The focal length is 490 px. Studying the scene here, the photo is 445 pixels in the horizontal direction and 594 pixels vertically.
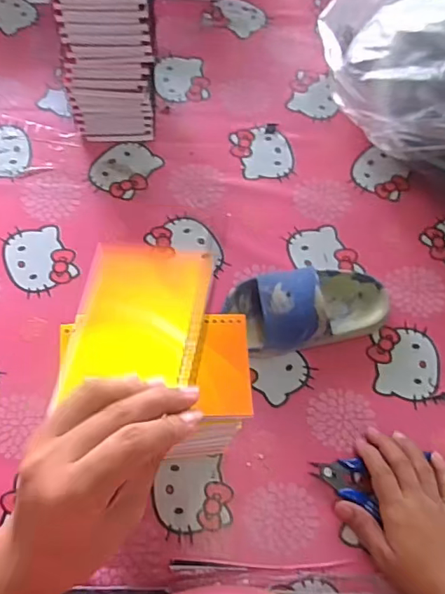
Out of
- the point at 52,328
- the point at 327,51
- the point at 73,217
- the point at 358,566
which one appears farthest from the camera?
the point at 327,51

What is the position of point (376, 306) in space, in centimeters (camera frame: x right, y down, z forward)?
(15.9, 1.4, 53.4)

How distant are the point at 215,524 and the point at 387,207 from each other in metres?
0.412

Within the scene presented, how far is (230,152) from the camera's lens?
24.53 inches

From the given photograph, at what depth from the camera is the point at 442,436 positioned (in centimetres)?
49.7

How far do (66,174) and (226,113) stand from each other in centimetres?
22.0

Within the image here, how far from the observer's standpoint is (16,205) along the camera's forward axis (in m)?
0.559

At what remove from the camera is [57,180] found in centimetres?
57.9

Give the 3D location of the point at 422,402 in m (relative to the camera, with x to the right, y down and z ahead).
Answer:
(0.201, 0.111, 0.514)

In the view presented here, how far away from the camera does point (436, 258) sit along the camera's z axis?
593mm

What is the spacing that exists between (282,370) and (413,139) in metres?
0.295

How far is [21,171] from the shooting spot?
58.0cm

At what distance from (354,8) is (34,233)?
49.6 cm

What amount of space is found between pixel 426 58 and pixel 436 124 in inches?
2.60

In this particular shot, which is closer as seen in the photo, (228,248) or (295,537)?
(295,537)

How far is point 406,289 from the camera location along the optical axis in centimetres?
57.2

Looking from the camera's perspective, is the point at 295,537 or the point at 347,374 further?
the point at 347,374

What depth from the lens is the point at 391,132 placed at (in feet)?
1.895

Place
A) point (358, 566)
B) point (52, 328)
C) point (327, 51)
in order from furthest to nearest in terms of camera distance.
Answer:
point (327, 51)
point (52, 328)
point (358, 566)

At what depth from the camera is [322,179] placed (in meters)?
0.622

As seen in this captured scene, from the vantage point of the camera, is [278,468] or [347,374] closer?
[278,468]

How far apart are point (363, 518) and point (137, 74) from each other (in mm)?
498

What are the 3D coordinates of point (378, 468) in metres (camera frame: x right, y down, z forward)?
(0.140, 0.159, 0.451)
